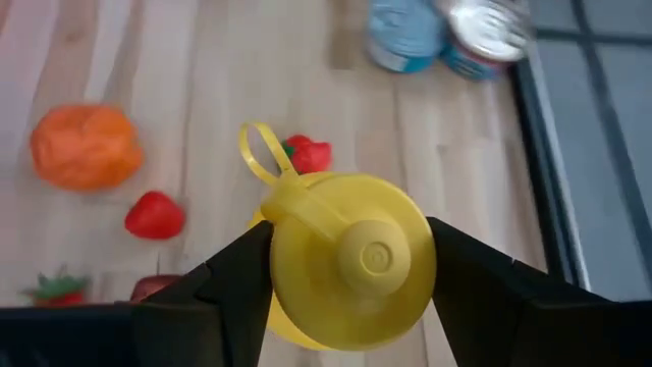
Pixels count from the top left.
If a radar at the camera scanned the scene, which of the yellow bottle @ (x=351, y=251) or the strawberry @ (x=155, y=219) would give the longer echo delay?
the strawberry
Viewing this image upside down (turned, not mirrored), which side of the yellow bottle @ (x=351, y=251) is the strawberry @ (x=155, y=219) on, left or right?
right
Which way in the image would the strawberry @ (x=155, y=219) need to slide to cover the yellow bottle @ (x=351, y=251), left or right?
right
